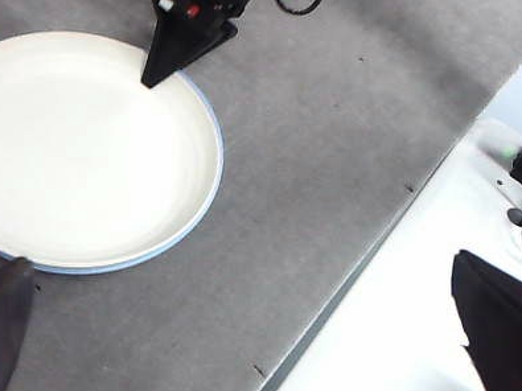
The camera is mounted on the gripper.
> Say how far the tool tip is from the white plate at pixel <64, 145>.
The fingertips are 37.8 centimeters from the white plate at pixel <64, 145>.
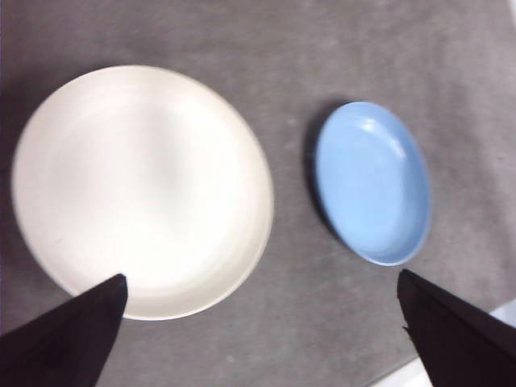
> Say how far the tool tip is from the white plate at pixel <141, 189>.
The fingertips are 21.3 centimeters from the white plate at pixel <141, 189>.
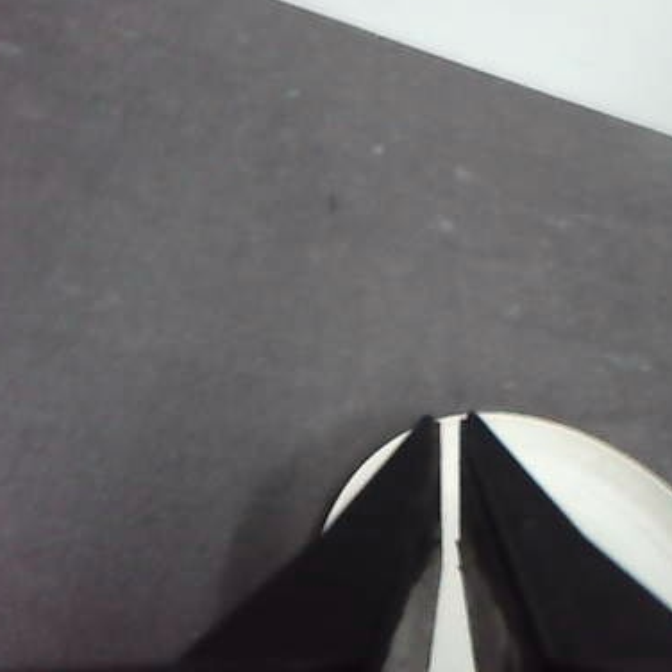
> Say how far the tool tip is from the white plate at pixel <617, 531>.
The fingertips are 28.3 centimeters from the white plate at pixel <617, 531>.
